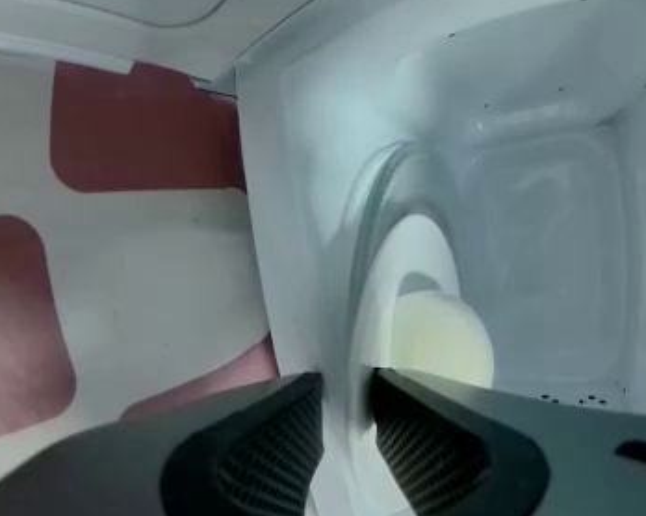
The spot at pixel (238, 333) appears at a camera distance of 5.0 in.
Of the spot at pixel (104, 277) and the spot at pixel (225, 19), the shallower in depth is the spot at pixel (225, 19).
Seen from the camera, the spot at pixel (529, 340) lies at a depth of 10.5 in.
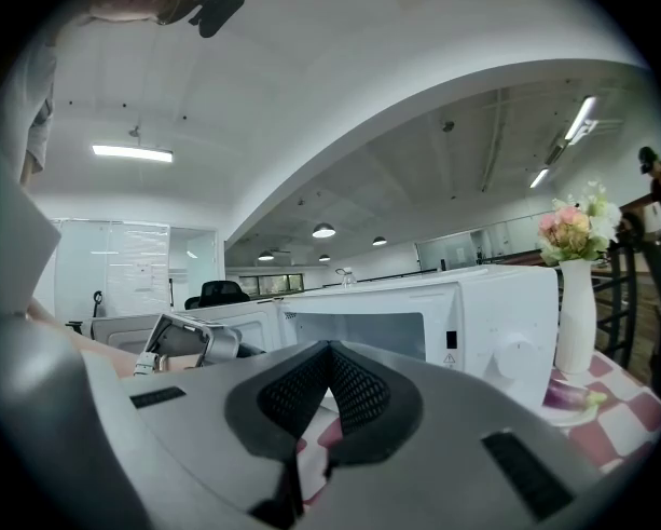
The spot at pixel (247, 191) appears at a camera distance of 87.7 in.
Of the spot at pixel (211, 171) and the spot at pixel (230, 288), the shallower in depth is the spot at pixel (230, 288).
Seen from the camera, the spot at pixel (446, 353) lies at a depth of 6.1 in.
